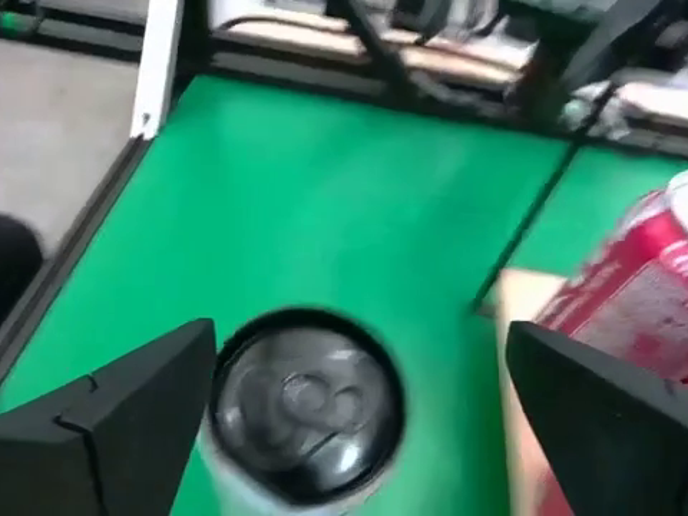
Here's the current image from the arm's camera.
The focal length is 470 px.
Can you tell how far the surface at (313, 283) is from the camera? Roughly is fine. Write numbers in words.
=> Thirty-three centimetres.
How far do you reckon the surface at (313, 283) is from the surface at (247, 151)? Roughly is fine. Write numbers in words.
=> Fifteen centimetres.
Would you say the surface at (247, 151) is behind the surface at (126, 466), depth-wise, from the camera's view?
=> Yes.
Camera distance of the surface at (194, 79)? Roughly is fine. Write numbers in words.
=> Forty-seven centimetres.
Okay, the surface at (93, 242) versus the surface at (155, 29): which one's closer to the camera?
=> The surface at (93, 242).
